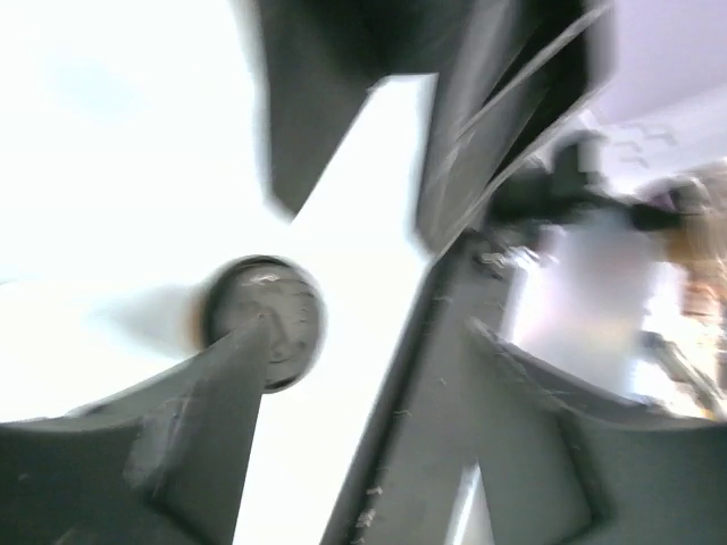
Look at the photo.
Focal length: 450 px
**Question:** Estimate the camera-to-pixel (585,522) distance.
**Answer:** 7.2 cm

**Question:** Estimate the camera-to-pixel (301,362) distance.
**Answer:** 27.8 cm

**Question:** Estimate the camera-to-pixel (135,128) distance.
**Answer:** 33.4 cm

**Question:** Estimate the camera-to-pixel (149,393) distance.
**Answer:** 8.6 cm

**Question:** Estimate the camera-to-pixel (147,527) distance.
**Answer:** 7.5 cm

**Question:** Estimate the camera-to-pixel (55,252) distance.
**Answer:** 29.5 cm

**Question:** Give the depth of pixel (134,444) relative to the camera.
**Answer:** 6.9 cm

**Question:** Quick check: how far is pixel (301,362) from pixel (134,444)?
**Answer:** 21.2 cm

